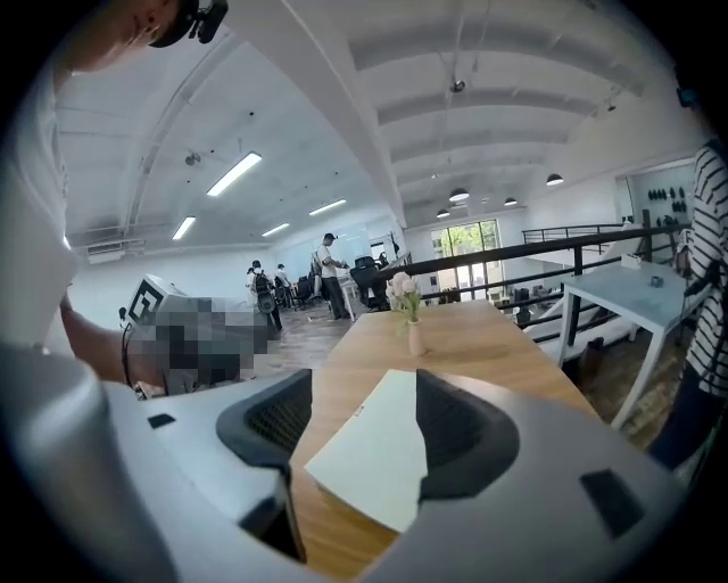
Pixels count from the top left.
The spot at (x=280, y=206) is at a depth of 5.2m.
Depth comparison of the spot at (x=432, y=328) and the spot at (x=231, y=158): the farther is the spot at (x=231, y=158).
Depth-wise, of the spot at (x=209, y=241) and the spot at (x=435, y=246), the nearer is the spot at (x=209, y=241).
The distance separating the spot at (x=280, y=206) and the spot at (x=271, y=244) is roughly 1.4m.
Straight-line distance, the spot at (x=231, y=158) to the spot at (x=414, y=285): 4.1m.
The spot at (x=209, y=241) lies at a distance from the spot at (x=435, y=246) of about 7.7m.
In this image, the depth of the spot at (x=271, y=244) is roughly 5.9m.
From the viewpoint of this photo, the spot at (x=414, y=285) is 0.6m away.
